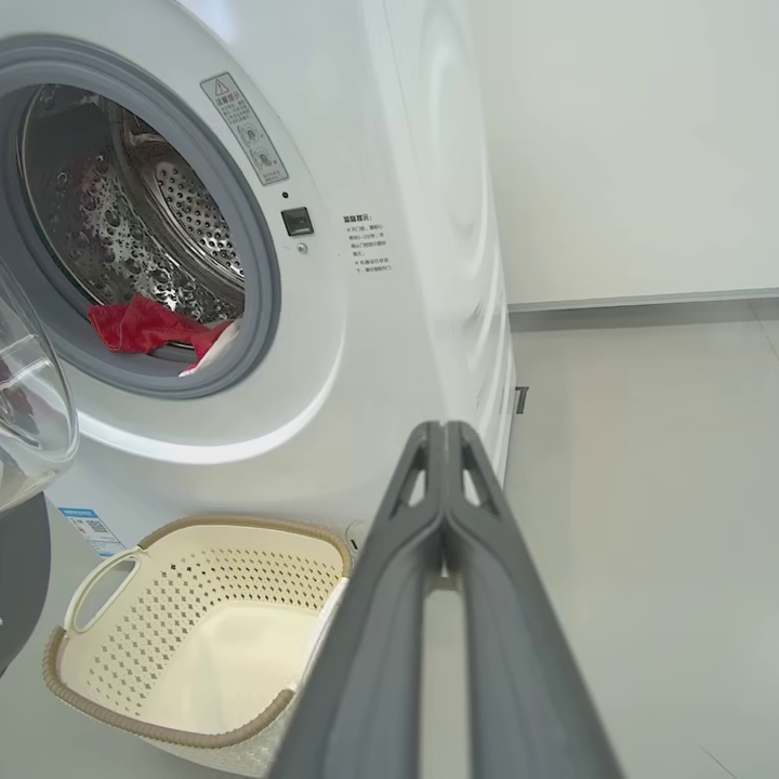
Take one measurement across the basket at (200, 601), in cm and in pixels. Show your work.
Physical size ≈ 23.9 cm
Edges: (144, 739), (236, 517)
Size in the image = √((236 - 144)² + (739 - 517)²) = 240 px
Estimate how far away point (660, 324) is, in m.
1.020
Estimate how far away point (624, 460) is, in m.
0.757
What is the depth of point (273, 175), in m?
0.390
